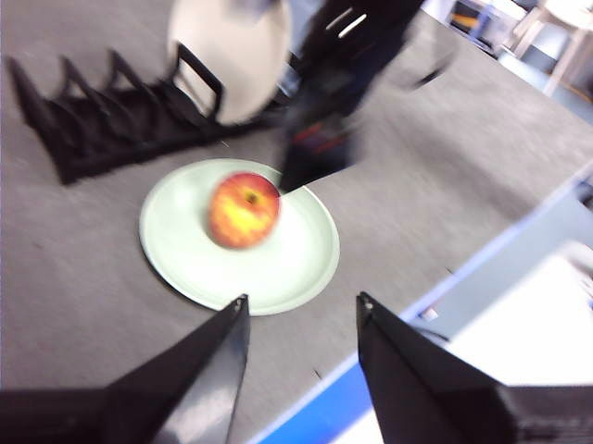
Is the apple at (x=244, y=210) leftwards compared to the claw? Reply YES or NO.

YES

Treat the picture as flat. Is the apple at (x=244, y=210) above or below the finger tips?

above

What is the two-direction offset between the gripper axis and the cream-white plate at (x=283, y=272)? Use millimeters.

left: 21 mm, down: 129 mm

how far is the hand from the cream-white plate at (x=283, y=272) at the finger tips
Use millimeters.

303 mm

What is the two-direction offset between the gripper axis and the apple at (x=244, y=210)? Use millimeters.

left: 56 mm, down: 56 mm

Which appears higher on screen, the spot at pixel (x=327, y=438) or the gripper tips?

the gripper tips

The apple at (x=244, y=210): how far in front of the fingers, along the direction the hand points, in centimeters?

26.0 cm

